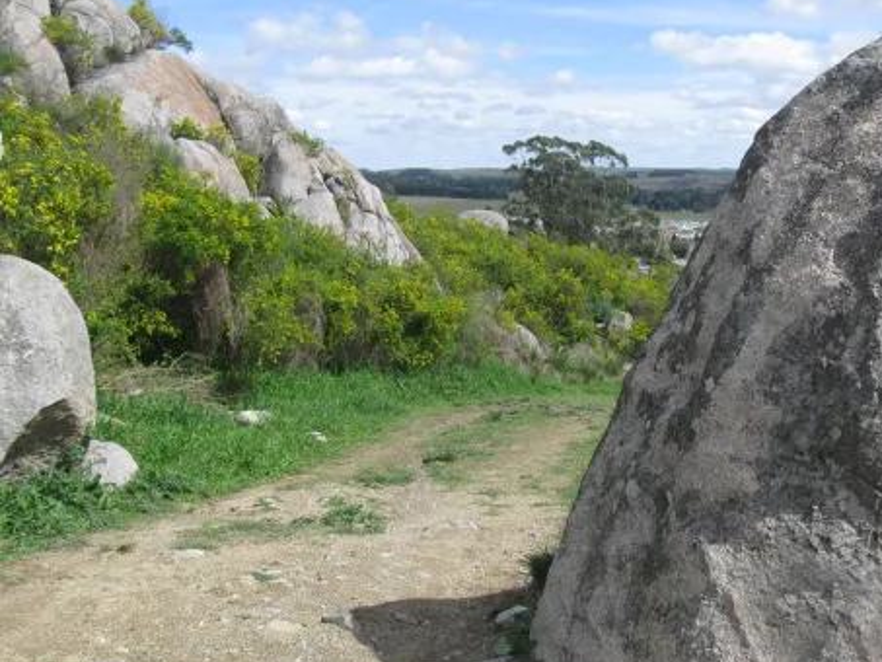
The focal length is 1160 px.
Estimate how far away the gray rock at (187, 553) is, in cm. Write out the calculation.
Edge pixels: (172, 553), (205, 553)
True span ≈ 19.7 cm
Span in pixels = 205 - 172 = 33 px
Depth = focal length · true span / span in pixels = 1160 · 19.7 / 33 = 692.5 cm
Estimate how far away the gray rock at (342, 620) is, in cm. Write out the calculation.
Edge pixels: (320, 618), (359, 629)
True span ≈ 19.0 cm
Span in pixels = √((359 - 320)² + (629 - 618)²) = 41 px
Depth = focal length · true span / span in pixels = 1160 · 19.0 / 41 = 537.6 cm
